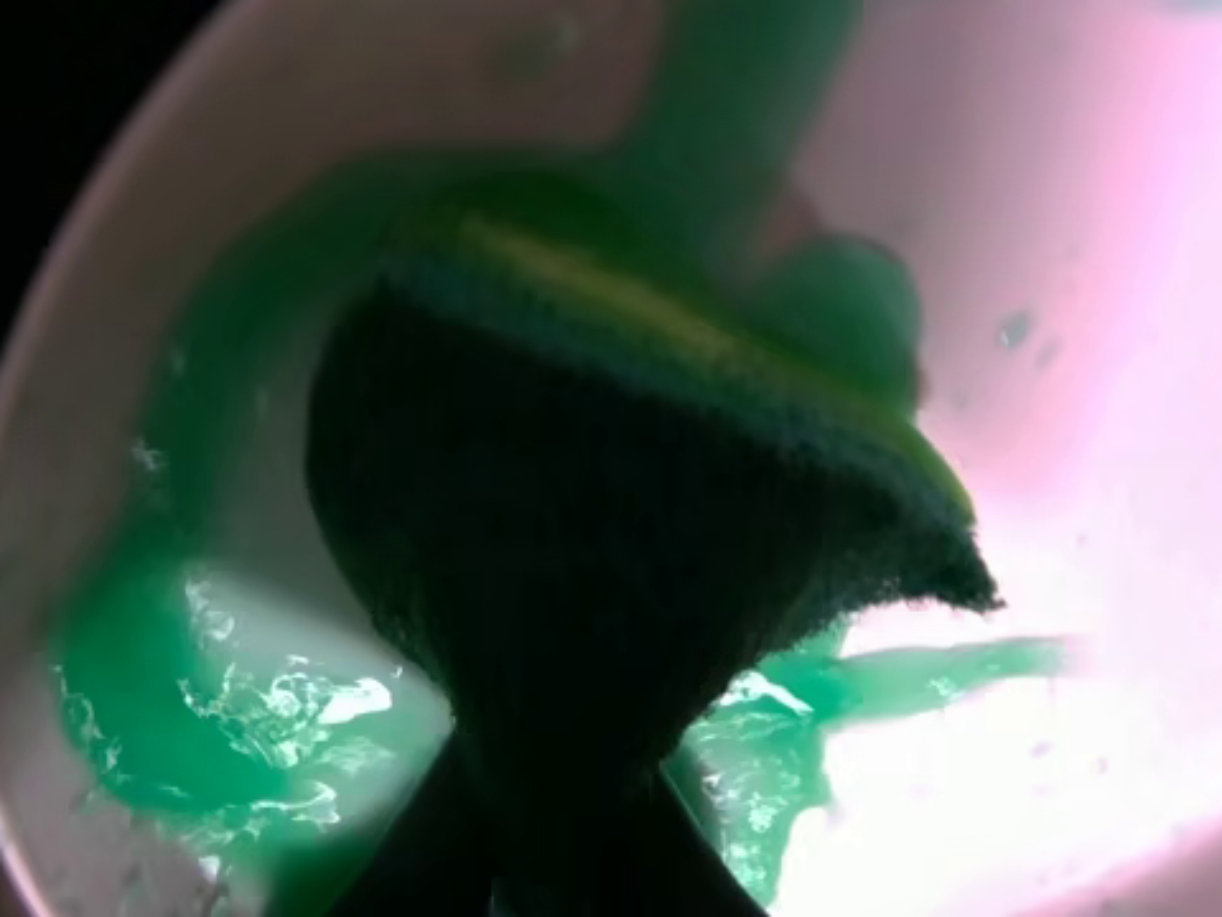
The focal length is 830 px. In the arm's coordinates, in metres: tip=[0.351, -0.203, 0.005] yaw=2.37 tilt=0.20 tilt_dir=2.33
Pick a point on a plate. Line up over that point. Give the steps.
Plate: pixel (1149, 306)
Where the gripper would land: (523, 708)
Error right in the picture ~ 0.069 m
Error up in the picture ~ 0.049 m
Picture right, in the arm's axes = (cos(yaw), sin(yaw)) = (cos(2.37), sin(2.37)) = (-0.717, 0.697)
Picture up, in the arm's axes = (-sin(yaw), cos(yaw)) = (-0.697, -0.717)
Move = error right * picture right + error up * picture up = 0.069 * (-0.717, 0.697) + 0.049 * (-0.697, -0.717) = (-0.084, 0.013) m
Goal = tip + move = (0.351, -0.203) + (-0.084, 0.013) = (0.267, -0.190) m
Length of the move = sqrt((-0.084)**2 + 0.013**2) = 0.085 m
Lined up to begin with (within 0.02 m)? 0.085 >= 0.02, so no
